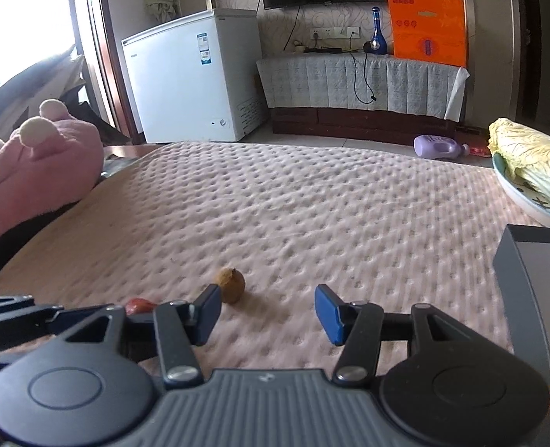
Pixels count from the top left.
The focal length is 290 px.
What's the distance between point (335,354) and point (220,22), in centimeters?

171.4 cm.

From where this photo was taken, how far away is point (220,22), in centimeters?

132.4 cm.

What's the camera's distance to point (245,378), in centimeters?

5.5 cm.

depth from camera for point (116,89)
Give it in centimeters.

180.5 cm.

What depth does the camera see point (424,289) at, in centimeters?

19.8 cm.

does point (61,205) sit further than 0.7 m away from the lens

No.

